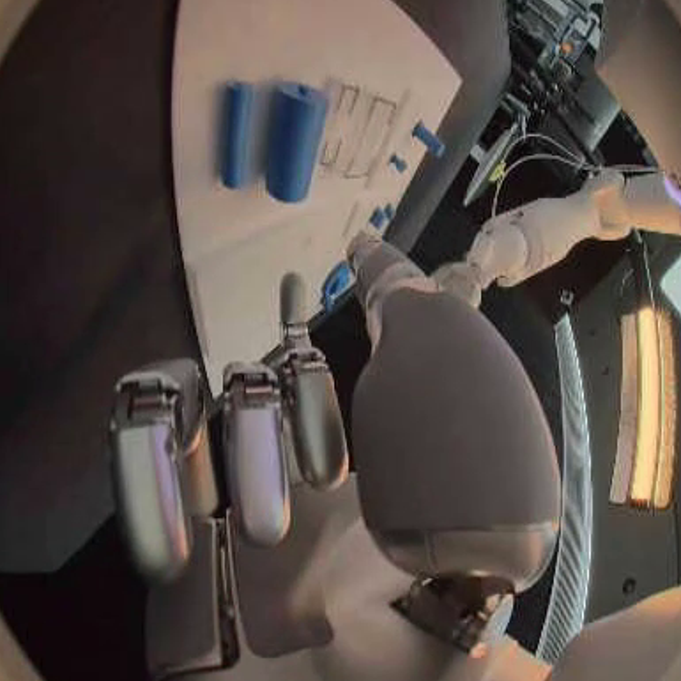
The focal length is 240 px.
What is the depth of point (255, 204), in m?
0.164
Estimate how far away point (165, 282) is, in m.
0.139
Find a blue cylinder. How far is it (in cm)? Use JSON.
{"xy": [299, 110], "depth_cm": 10.7}
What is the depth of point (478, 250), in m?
0.385
